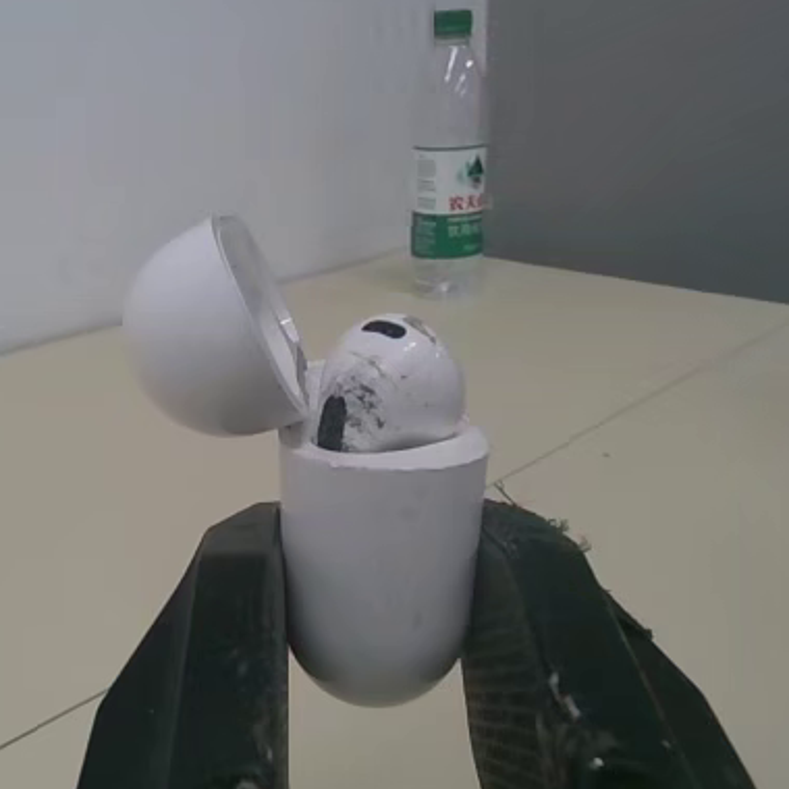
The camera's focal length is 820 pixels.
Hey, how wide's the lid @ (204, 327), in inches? 0.6 inches
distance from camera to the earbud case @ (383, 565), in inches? 3.0 inches
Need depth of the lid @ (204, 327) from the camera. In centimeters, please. 7.2 centimeters
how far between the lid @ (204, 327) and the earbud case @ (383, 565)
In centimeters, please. 2.7 centimeters
